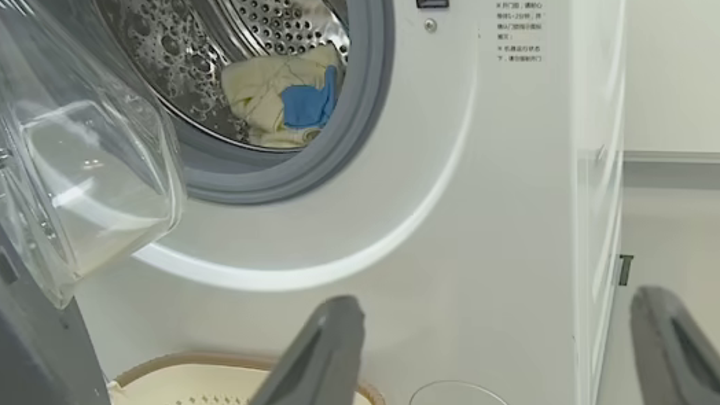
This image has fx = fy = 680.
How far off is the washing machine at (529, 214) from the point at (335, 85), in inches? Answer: 10.0 in.
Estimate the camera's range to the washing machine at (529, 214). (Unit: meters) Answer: 0.470 m.
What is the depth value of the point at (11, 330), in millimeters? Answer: 276 mm.
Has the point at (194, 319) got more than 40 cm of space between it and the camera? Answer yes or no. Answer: Yes.
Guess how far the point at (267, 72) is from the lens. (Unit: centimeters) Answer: 71.4 cm.
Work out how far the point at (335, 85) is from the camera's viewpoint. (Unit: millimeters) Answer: 647 mm.
